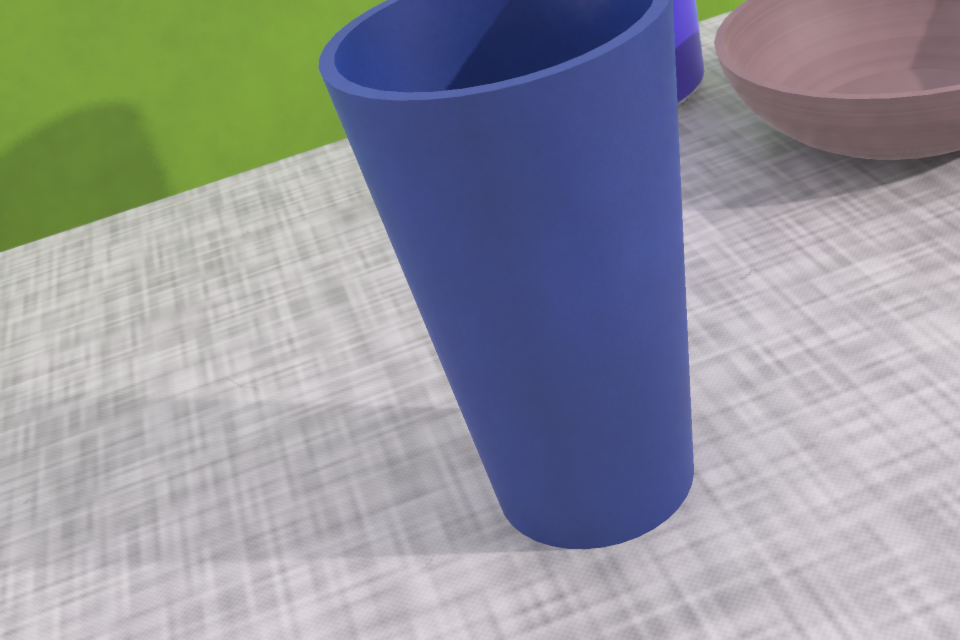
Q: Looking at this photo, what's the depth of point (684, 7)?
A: 416 millimeters.
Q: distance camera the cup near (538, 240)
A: 211 millimeters.
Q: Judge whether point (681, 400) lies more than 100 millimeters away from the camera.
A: Yes.
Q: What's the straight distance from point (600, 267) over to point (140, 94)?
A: 491 millimeters.
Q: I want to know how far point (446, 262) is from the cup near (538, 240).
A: 19 millimeters.
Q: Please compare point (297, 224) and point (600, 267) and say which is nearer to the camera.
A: Point (600, 267).
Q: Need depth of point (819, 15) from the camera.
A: 418 millimeters.
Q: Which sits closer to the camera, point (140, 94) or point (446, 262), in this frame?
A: Point (446, 262).
